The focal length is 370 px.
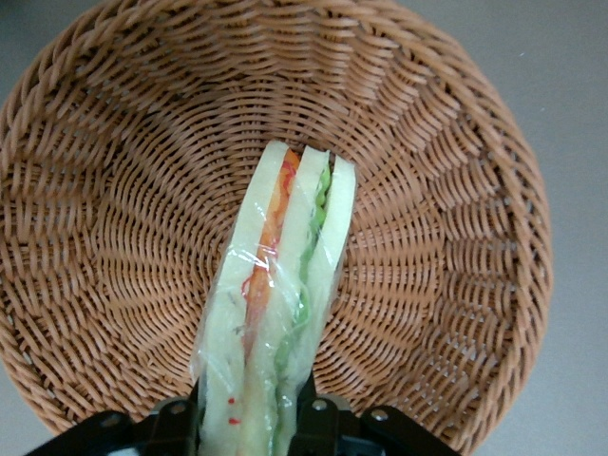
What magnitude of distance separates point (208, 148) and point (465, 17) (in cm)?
16.5

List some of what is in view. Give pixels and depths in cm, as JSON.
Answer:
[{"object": "basket", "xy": [114, 218], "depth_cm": 21.9}, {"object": "sandwich", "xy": [275, 313], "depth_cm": 15.3}]

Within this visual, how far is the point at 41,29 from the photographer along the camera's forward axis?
0.22 m

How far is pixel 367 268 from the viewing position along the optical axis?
0.732 feet

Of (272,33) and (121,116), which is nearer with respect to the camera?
(272,33)

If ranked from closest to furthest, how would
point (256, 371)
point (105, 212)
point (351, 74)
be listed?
1. point (256, 371)
2. point (351, 74)
3. point (105, 212)

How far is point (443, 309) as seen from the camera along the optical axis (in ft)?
0.73

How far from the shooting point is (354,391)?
9.41 inches

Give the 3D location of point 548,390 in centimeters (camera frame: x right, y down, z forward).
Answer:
(15.9, 10.4, 24.1)

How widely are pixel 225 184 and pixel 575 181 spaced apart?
8.26 inches

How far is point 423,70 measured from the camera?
0.548ft

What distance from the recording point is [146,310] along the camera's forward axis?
9.21 inches

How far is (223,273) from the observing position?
0.514ft

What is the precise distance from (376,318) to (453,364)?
50 millimetres

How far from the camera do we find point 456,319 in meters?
0.21

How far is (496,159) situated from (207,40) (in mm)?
150

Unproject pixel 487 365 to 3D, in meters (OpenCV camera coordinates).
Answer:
(0.097, 0.071, 0.195)

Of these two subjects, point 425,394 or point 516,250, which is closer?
point 516,250
